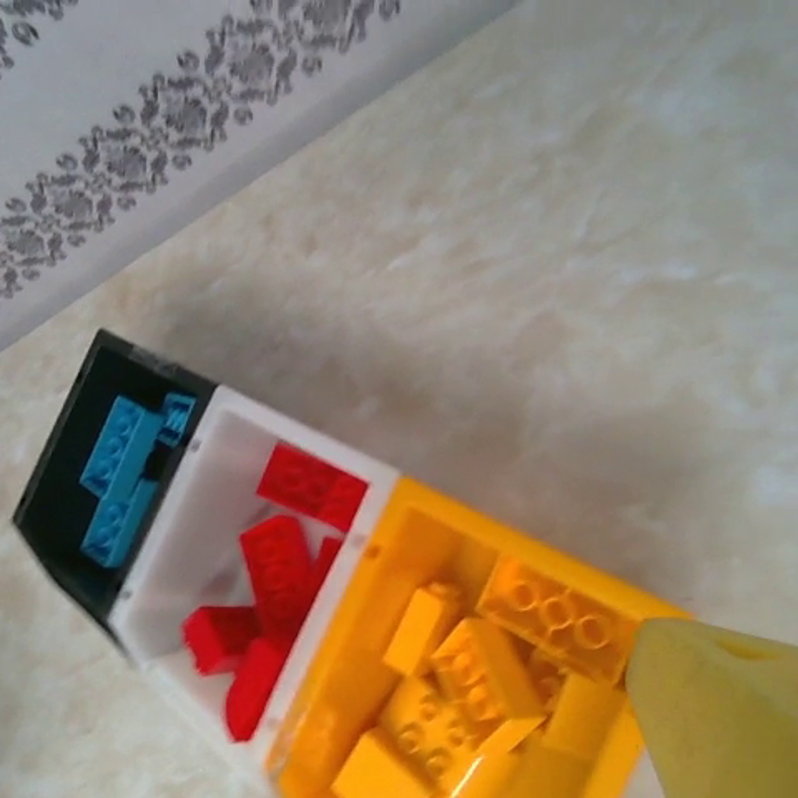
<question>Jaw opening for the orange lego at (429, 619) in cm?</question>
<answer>2.1 cm.</answer>
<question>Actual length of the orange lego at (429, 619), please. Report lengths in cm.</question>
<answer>4.6 cm.</answer>
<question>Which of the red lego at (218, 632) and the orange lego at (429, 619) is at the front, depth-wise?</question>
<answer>The orange lego.</answer>
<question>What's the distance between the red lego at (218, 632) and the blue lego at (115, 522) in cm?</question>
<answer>13.7 cm.</answer>
